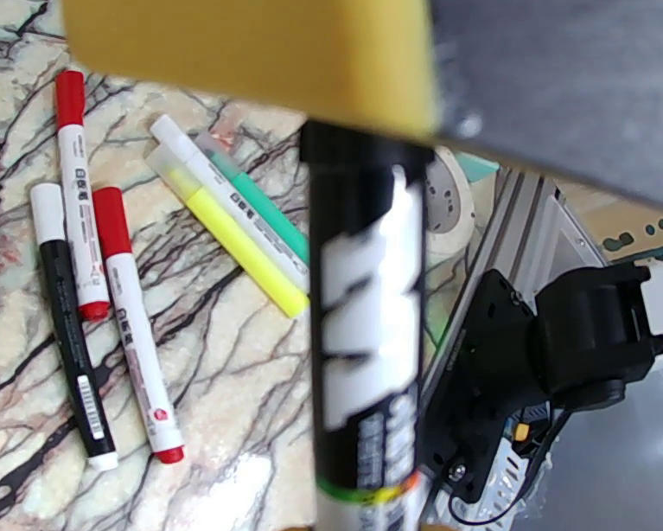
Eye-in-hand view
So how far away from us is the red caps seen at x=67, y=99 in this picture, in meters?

0.288 m from the camera.

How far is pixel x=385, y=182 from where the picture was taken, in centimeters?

I'd say 6.4 cm.

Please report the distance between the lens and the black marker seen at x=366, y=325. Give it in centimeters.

Maybe 6.7 cm.

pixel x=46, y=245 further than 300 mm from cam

no

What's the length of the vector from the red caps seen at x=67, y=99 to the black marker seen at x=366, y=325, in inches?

Best guess: 11.3 in.

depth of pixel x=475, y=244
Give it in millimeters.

Maybe 495 mm.

